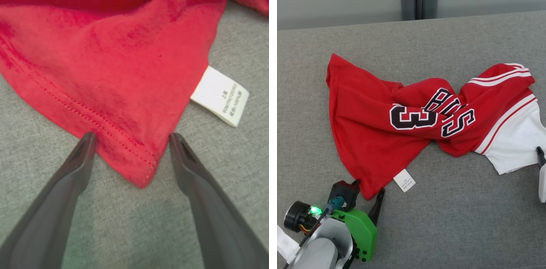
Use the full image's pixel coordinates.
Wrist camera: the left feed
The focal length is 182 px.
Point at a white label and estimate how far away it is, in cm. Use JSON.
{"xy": [220, 95], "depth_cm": 10.5}
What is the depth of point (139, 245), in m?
0.084
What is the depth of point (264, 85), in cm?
11.6
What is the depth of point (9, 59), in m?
0.115
